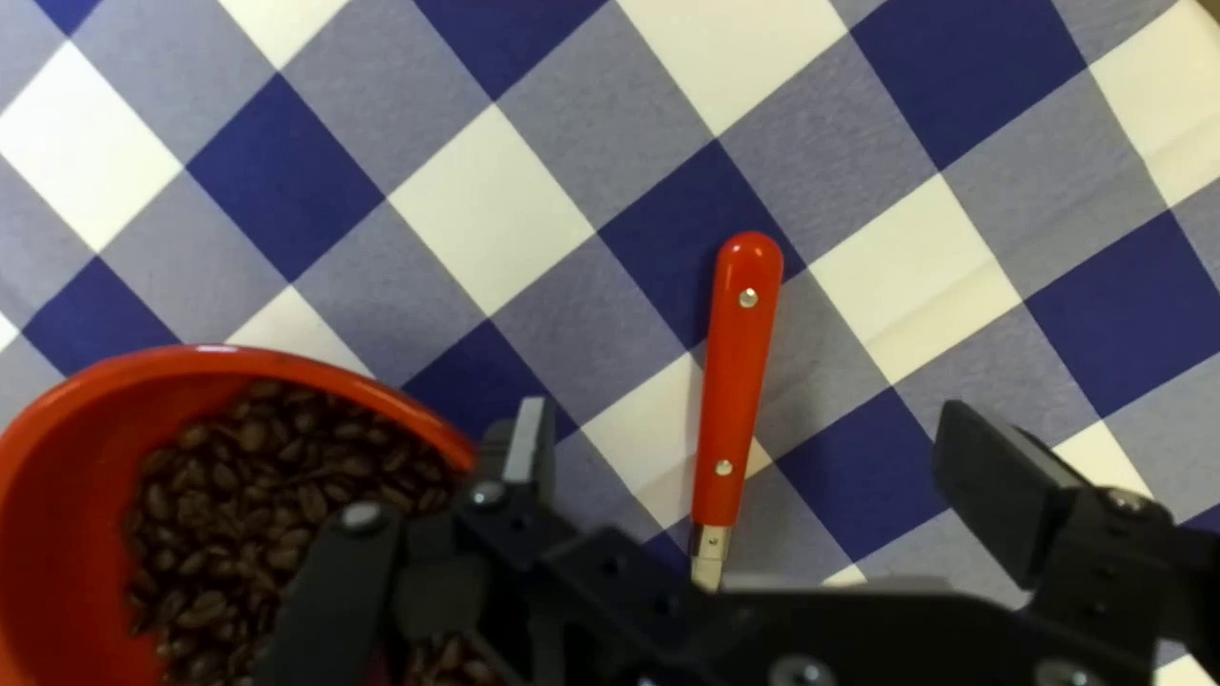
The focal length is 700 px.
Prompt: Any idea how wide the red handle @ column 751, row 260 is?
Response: 1.6 centimeters

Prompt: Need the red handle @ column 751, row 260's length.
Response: 8.9 centimeters

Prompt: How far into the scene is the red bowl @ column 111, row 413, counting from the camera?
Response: 18.3 centimeters

